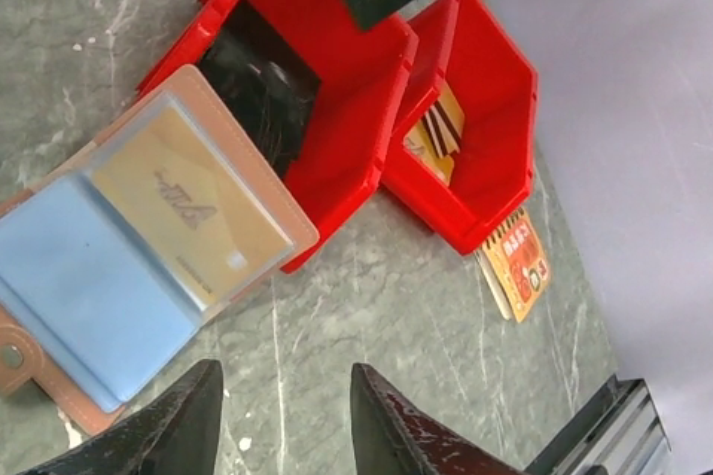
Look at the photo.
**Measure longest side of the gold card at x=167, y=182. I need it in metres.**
about 0.089 m

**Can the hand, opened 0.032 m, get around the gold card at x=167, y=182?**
nope

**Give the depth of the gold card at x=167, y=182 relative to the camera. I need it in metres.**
about 0.274 m

